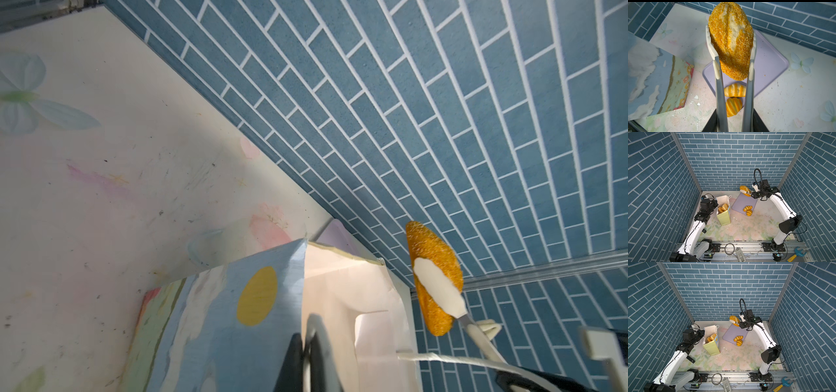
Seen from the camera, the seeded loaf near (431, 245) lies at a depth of 35 cm.
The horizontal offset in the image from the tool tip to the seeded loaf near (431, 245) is 20 cm to the right.
